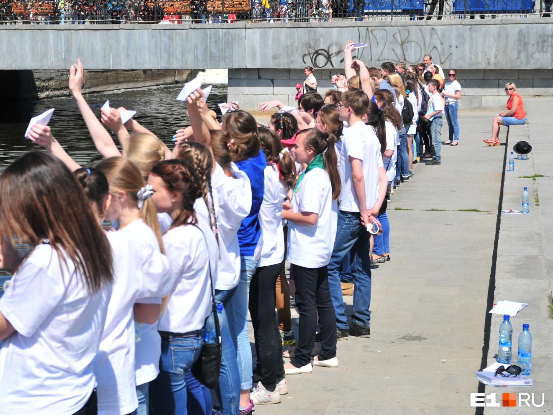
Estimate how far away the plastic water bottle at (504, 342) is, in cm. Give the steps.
Edges: (506, 314), (504, 363)
Real span ≈ 31.5 cm
Apparent span = √((506 - 504)² + (363 - 314)²) = 49 px
Focal length ≈ 1470 px
Distance = focal length × real span / apparent span = 1470 × 31.5 / 49 = 945.0 cm
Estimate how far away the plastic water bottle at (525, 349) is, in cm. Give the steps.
Edges: (526, 323), (524, 374)
Real span ≈ 31.8 cm
Apparent span = √((526 - 524)² + (374 - 323)²) = 51 px
Distance = focal length × real span / apparent span = 1470 × 31.8 / 51 = 916.6 cm
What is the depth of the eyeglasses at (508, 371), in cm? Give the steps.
Edges: (495, 370), (521, 370)
Real span ≈ 16.1 cm
Apparent span = 521 - 495 = 26 px
Distance = focal length × real span / apparent span = 1470 × 16.1 / 26 = 910.3 cm
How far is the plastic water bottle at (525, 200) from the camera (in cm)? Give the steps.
Edges: (526, 186), (525, 213)
Real span ≈ 33.2 cm
Apparent span = √((526 - 525)² + (213 - 186)²) = 27 px
Distance = focal length × real span / apparent span = 1470 × 33.2 / 27 = 1807.6 cm
